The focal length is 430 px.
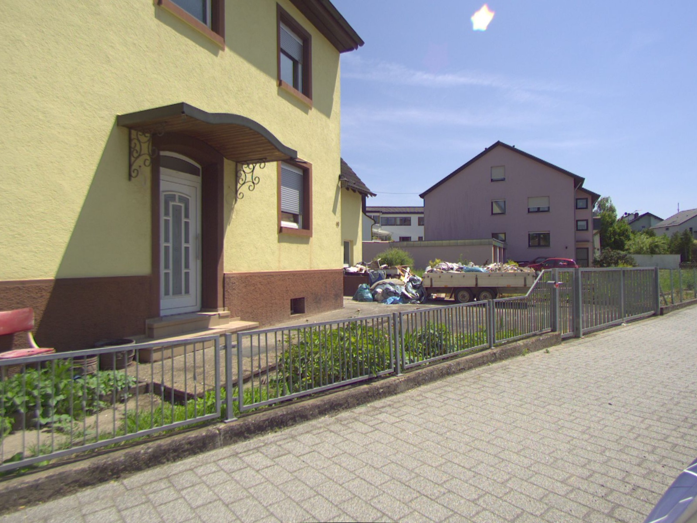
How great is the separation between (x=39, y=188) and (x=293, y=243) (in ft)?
16.2

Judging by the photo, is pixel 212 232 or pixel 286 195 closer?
pixel 212 232

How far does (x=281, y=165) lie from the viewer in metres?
8.57

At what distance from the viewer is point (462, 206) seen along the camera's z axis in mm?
39146

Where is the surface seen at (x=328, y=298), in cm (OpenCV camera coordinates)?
(-47, 84, 1025)

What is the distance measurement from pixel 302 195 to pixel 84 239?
5.14 meters

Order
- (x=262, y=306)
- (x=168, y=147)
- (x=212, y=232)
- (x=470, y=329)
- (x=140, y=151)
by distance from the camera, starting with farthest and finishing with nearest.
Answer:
1. (x=470, y=329)
2. (x=262, y=306)
3. (x=212, y=232)
4. (x=168, y=147)
5. (x=140, y=151)

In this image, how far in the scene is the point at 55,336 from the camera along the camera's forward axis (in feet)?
15.0

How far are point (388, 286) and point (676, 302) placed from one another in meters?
8.32

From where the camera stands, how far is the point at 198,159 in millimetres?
6843

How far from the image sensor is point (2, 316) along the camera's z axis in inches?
162

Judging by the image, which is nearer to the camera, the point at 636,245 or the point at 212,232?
the point at 212,232

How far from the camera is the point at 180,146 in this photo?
6.31m

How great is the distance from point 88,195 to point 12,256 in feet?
3.37

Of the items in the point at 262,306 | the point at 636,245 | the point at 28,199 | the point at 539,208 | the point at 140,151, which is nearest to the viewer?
the point at 28,199

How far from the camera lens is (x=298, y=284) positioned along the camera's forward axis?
903cm

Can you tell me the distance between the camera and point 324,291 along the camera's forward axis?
10.1 m

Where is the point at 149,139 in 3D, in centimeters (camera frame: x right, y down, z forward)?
(-265, -156, 574)

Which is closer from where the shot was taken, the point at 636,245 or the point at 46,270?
the point at 46,270

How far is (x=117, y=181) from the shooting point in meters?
5.32

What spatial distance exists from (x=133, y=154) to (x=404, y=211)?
66.6 m

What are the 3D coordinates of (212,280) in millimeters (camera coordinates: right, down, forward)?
(-2179, 295, 6926)

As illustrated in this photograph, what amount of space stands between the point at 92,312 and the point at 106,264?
22.8 inches
